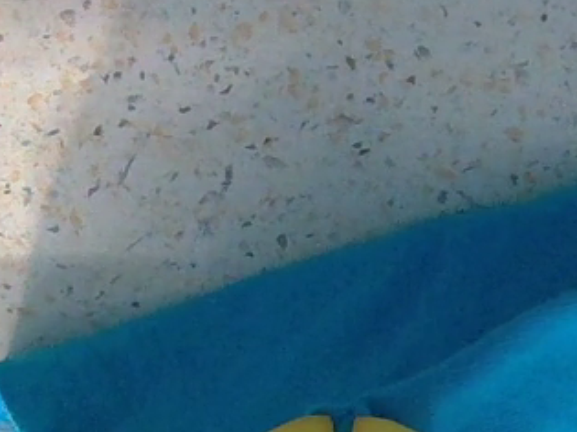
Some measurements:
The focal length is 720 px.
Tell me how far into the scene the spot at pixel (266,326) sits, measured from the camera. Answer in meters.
About 0.170 m
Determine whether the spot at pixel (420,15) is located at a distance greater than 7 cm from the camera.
Yes
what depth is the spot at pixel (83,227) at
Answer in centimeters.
About 17.3 cm
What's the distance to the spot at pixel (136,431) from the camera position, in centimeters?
About 16.9 cm
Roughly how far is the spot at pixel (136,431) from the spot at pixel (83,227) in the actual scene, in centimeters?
About 4.9 cm
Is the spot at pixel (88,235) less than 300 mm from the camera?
Yes
